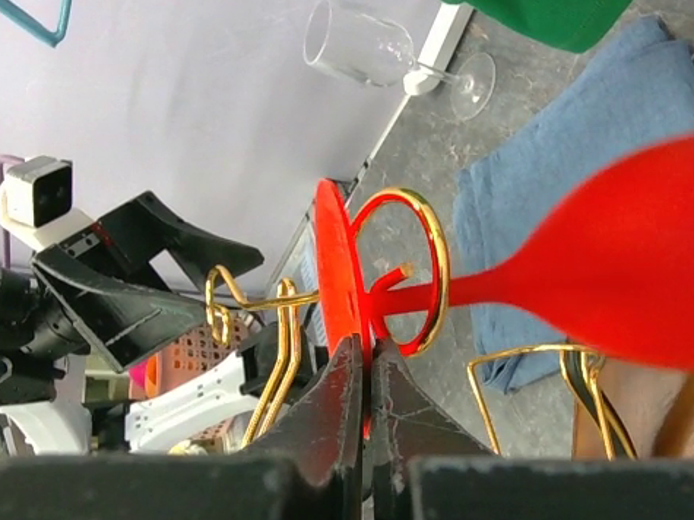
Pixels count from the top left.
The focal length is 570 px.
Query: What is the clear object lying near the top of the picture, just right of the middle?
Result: It is a stemmed wine glass.
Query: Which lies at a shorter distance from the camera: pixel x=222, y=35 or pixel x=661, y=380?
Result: Pixel x=661, y=380
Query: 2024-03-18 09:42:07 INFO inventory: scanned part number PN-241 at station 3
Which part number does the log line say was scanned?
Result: The log line says part number PN-241 was scanned.
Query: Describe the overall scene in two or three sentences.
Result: A dark gripper in the foreground holds a red object, while another robot arm with a black gripper reaches in from the left. Gold-coloured wire pieces and a large red utensil-like item are near the centre and right. Behind them are a grey surface with a blue cloth and a glass, and a pale wall or panel.
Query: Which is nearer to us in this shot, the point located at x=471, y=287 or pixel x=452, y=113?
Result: The point located at x=471, y=287
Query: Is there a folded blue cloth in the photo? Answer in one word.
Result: Yes
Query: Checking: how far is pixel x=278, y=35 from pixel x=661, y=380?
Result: 0.558 metres
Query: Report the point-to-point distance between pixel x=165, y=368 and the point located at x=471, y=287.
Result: 0.859 metres
